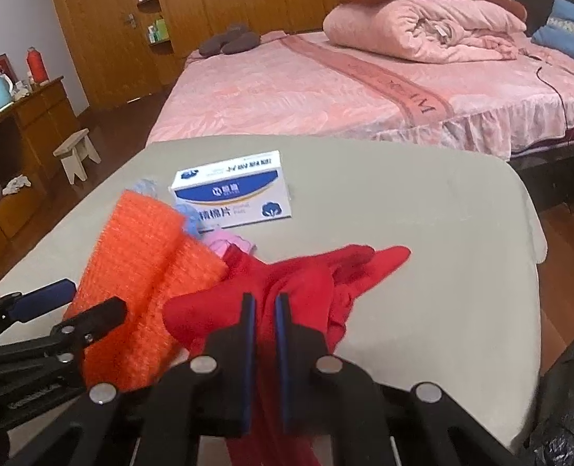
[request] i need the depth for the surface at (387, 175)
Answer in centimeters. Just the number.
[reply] 32.8
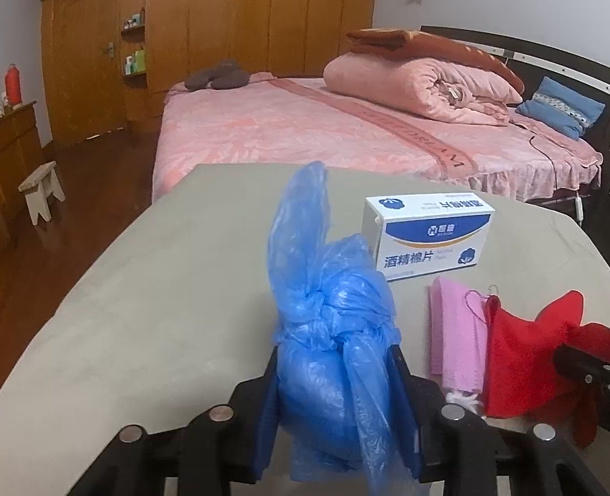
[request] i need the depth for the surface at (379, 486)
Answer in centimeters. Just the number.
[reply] 7.3
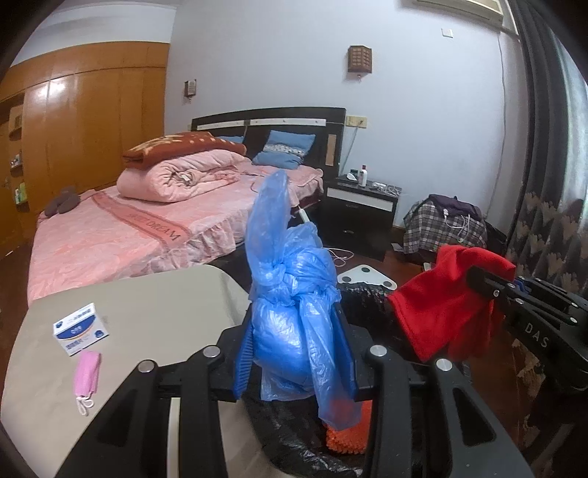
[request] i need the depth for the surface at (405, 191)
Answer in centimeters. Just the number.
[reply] 153.7
